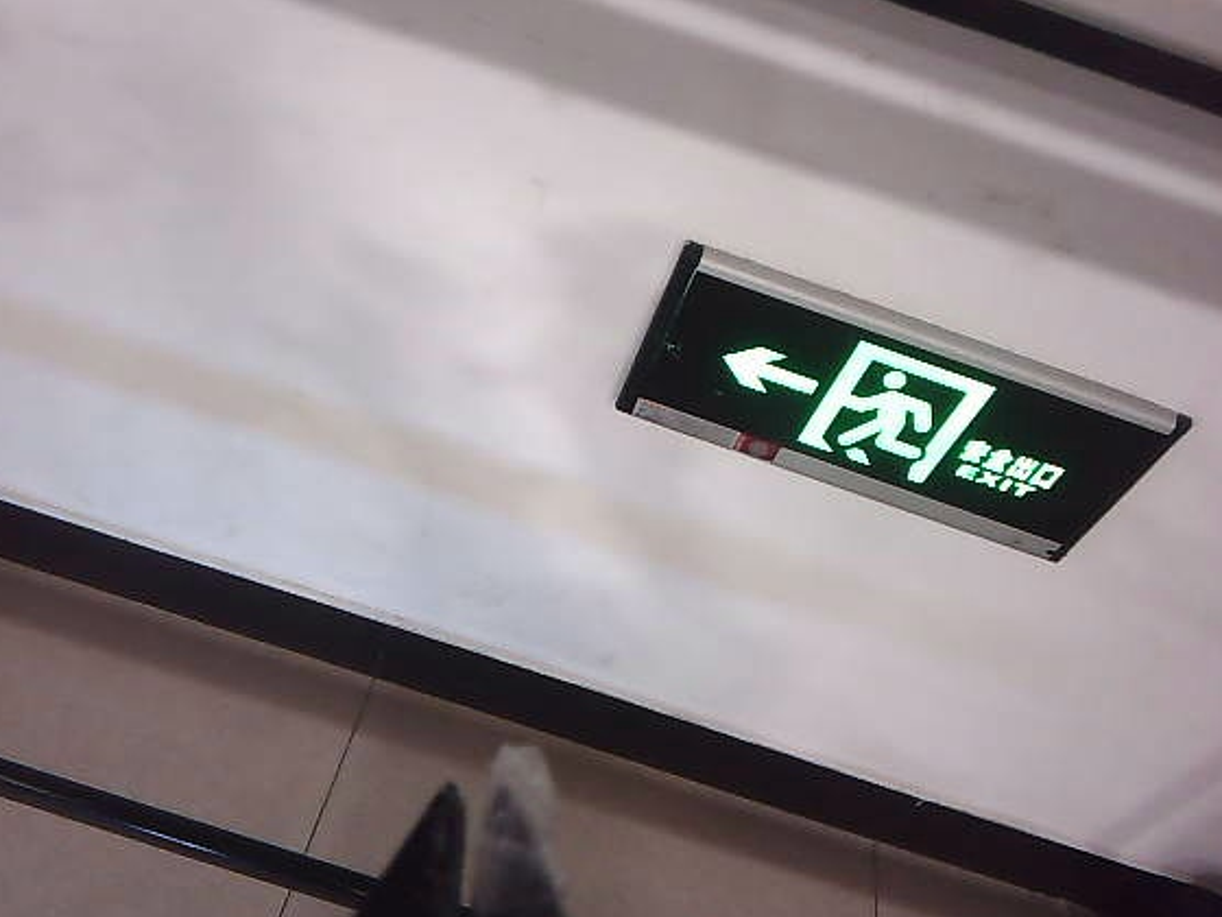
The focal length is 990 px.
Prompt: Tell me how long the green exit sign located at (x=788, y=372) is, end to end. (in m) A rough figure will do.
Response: around 0.31 m

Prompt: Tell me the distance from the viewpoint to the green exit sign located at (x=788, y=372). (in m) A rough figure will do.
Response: The camera is 0.61 m from the green exit sign located at (x=788, y=372).

